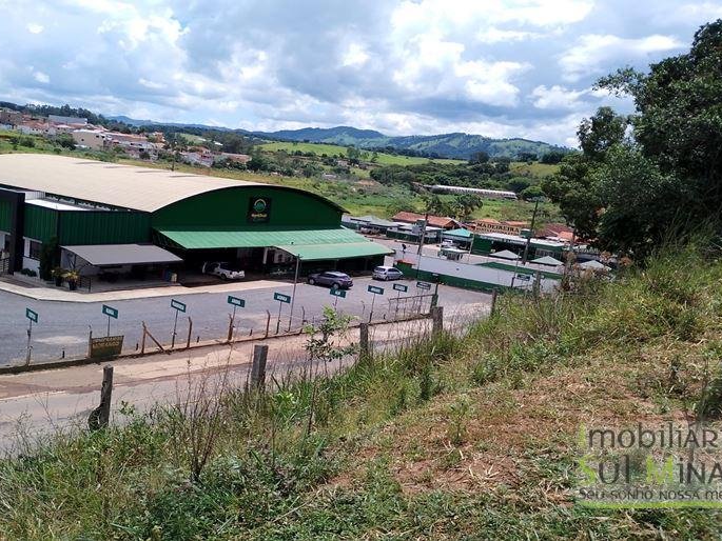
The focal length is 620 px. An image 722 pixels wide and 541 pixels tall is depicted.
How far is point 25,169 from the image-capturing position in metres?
44.2

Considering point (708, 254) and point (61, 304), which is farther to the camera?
point (61, 304)

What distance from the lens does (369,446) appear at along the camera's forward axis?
558 cm

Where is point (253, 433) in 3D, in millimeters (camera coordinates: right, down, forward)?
(-1039, 1572, 5956)

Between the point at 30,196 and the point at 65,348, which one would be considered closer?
the point at 65,348

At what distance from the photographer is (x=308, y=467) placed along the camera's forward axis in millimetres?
5086

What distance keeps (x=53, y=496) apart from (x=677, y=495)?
15.4 ft

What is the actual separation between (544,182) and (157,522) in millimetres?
32735

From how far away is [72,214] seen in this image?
31222 mm

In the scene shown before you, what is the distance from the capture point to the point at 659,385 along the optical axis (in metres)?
5.57

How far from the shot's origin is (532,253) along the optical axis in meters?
65.9

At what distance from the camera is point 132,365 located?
64.2ft

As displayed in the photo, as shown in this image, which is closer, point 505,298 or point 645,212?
point 505,298

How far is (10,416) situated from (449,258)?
1917 inches

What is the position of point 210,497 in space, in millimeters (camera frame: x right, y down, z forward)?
(-1159, 1746, 4734)

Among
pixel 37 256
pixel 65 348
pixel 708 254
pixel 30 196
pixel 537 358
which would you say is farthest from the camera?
pixel 30 196

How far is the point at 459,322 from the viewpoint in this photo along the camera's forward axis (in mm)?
10640

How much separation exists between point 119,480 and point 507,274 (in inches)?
1716

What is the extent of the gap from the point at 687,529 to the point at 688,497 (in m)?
0.32

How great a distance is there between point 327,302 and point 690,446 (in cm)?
2859

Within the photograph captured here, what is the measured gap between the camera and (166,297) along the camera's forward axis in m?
29.8

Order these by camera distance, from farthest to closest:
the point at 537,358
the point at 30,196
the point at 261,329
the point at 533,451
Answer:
the point at 30,196, the point at 261,329, the point at 537,358, the point at 533,451

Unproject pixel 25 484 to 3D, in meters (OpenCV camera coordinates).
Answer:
(-2.93, 1.88, 5.36)
